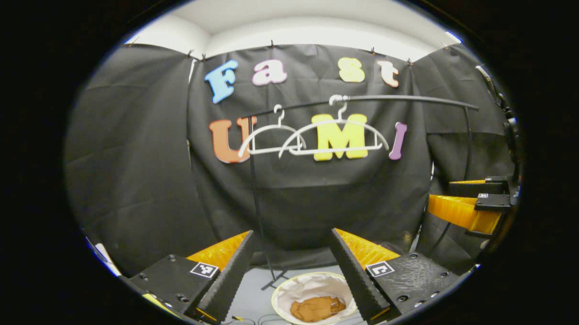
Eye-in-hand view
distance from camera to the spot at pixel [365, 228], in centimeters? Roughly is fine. I'd say 94 centimeters.
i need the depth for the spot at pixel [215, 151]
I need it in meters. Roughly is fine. About 0.88 meters from the camera.
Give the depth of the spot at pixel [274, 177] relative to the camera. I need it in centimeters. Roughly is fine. Approximately 90 centimeters.
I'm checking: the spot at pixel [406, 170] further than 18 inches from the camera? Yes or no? Yes.
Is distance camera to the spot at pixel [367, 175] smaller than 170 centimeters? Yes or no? Yes.
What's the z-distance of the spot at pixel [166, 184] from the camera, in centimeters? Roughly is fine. Close to 64 centimeters.
